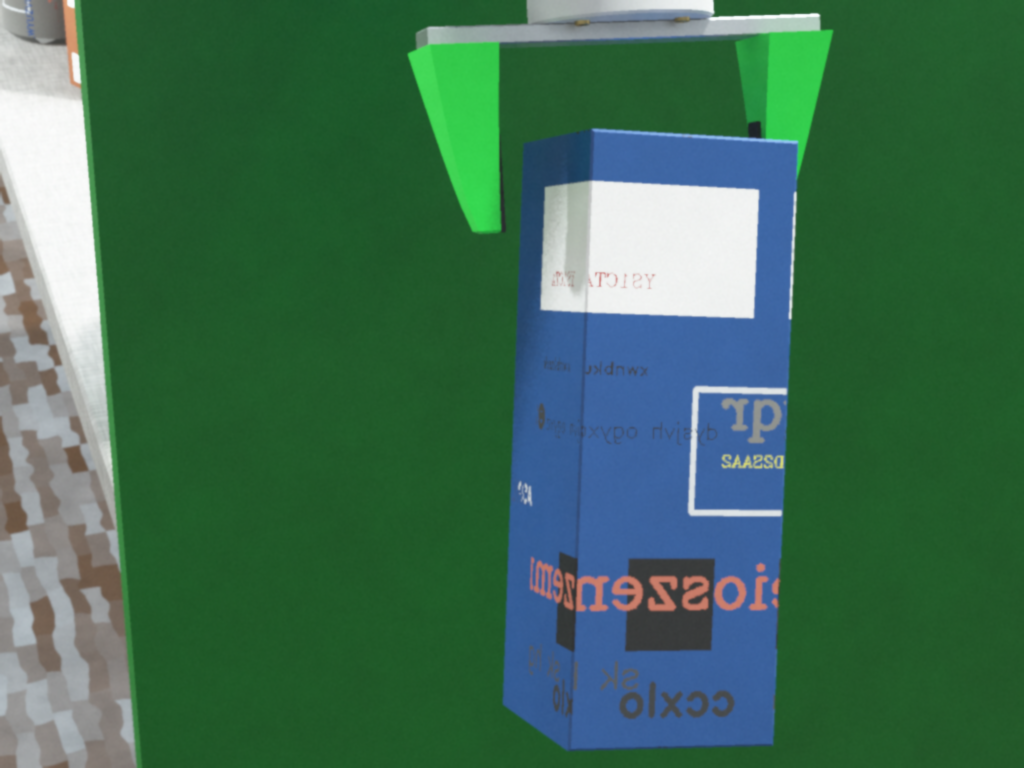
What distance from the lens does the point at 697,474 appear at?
2.180 feet

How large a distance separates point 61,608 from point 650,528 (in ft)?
6.030

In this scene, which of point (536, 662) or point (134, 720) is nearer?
point (536, 662)

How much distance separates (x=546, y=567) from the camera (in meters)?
0.684

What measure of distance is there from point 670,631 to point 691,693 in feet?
0.070

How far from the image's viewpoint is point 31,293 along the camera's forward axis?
3110 mm

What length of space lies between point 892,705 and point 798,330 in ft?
0.799

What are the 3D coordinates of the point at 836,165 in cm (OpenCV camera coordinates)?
(14.4, -9.7, 94.0)

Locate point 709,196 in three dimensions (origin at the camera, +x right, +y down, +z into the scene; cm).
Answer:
(6.2, -5.9, 66.1)

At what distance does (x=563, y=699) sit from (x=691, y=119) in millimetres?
327

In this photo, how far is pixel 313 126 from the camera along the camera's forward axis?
2.788ft

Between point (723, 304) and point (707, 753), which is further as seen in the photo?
point (707, 753)

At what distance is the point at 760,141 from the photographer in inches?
26.17

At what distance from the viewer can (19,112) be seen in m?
1.442

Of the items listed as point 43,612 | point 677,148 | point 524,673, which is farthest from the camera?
point 43,612

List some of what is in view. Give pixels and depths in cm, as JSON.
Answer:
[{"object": "box", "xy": [649, 438], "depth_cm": 65.9}]

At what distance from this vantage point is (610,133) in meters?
0.651

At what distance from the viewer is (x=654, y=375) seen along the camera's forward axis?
659 mm
